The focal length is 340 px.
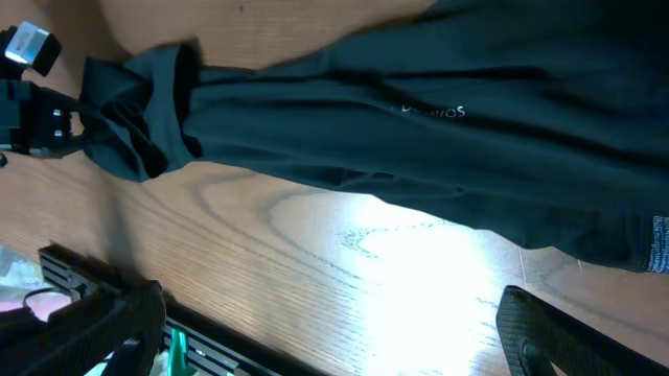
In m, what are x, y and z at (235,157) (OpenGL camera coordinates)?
(-0.089, 0.027, -0.316)

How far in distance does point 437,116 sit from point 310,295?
206 mm

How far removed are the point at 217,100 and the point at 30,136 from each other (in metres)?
0.191

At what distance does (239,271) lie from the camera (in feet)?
1.216

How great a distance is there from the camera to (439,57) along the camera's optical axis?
0.224 m

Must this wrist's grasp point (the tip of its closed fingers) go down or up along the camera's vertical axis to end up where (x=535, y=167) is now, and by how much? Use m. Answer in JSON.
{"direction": "up", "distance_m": 0.047}

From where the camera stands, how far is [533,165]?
8.27 inches

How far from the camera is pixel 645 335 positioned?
213 millimetres

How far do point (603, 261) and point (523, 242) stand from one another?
0.044 metres

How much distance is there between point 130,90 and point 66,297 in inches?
14.92

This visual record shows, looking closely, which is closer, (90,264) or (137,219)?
(137,219)

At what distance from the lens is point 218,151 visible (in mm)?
324

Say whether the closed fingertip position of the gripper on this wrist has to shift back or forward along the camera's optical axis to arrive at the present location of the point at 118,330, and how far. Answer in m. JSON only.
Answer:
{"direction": "back", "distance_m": 0.021}

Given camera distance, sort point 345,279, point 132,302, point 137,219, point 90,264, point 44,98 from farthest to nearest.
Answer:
point 90,264 → point 137,219 → point 44,98 → point 345,279 → point 132,302

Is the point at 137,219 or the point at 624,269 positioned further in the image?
the point at 137,219

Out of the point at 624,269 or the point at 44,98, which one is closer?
the point at 624,269

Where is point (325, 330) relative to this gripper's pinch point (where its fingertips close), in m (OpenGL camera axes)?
(-0.005, -0.107, -0.239)

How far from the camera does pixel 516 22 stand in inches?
8.00

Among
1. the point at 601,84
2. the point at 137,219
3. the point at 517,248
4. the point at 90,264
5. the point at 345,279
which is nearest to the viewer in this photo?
the point at 601,84

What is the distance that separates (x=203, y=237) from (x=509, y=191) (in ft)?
1.035

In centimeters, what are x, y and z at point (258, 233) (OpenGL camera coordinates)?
(-7.4, -4.8, -34.5)

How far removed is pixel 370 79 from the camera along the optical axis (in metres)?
0.250

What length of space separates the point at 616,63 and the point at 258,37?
253mm

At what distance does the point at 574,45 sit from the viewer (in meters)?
0.191

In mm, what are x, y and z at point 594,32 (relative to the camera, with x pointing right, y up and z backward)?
(146, 86, -187)

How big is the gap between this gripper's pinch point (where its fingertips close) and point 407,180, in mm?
167

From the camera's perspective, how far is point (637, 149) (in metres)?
0.186
